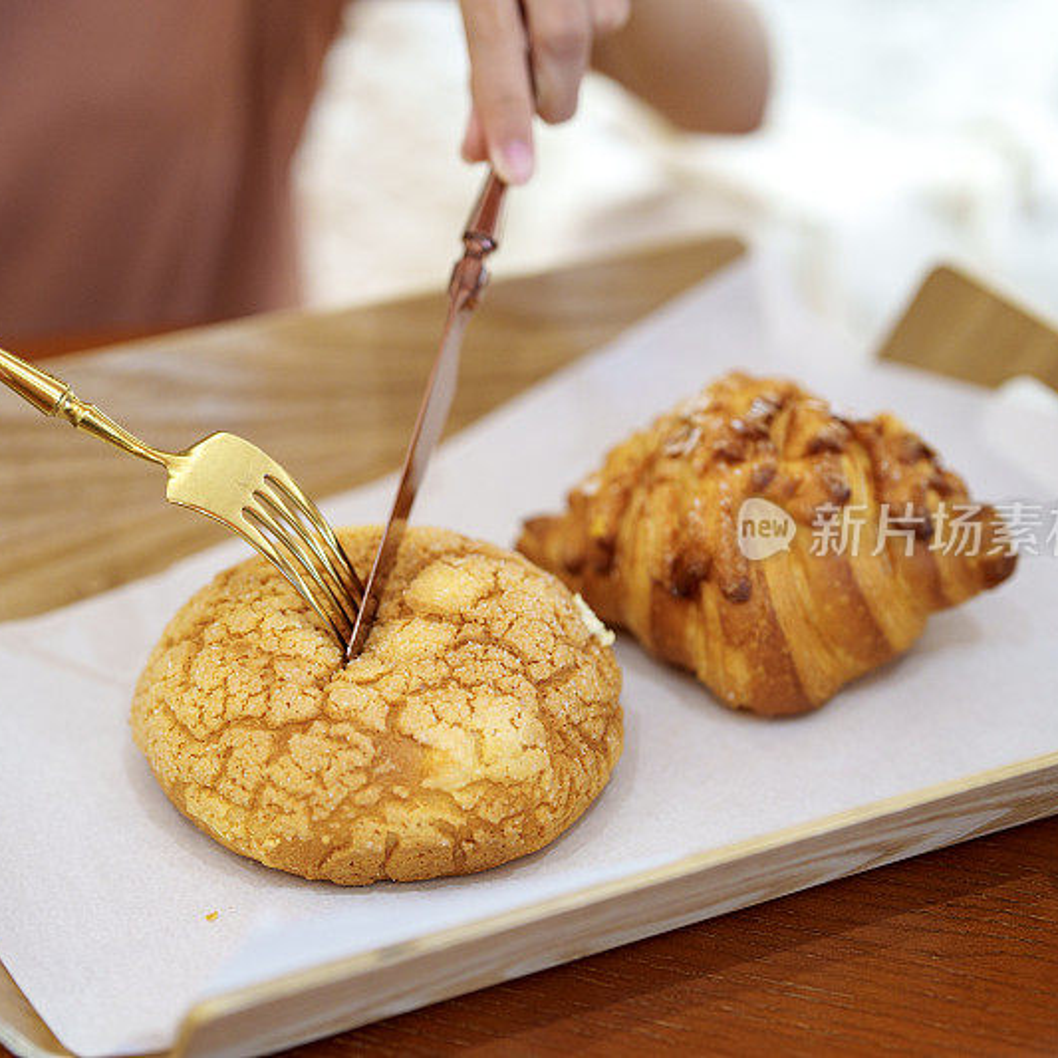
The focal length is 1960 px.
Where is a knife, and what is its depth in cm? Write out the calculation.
Pixel: (433, 397)
Endpoints: (350, 660), (497, 175)
Apparent size = sqrt((497 - 350)**2 + (660 - 175)**2) = 507 px
Real size ~ 12.7 cm
Depth = focal length * real size / apparent size = 1960 * 12.7 / 507 = 49.1 cm
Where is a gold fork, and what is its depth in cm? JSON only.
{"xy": [207, 485], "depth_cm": 44.1}
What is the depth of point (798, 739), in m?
0.476
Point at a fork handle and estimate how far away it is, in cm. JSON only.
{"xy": [36, 388], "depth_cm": 42.1}
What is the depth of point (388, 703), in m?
0.433
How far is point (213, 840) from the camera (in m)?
0.443
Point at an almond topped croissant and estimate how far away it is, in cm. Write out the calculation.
Pixel: (773, 540)
Endpoints: (523, 532), (1011, 548)
Apparent size = sqrt((1011 - 523)**2 + (548 - 532)**2) = 488 px
Real size ~ 12.1 cm
Depth = focal length * real size / apparent size = 1960 * 12.1 / 488 = 48.6 cm
